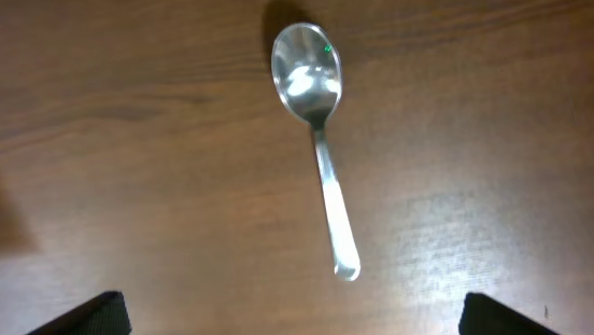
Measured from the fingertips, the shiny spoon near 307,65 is 164 millimeters away.
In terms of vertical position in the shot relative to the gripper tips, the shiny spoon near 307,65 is further up.
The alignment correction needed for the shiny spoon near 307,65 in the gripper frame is 9 millimeters to the right and 46 millimeters up.
